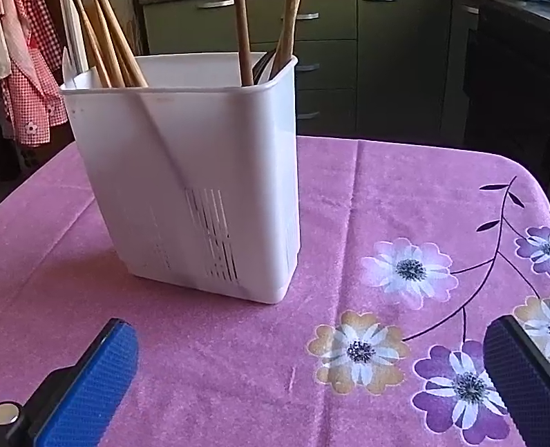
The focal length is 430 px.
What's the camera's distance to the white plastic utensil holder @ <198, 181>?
9.4 in
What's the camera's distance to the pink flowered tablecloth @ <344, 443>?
8.2 in
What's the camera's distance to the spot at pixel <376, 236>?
13.5 in
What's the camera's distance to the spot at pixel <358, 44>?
63.7 in
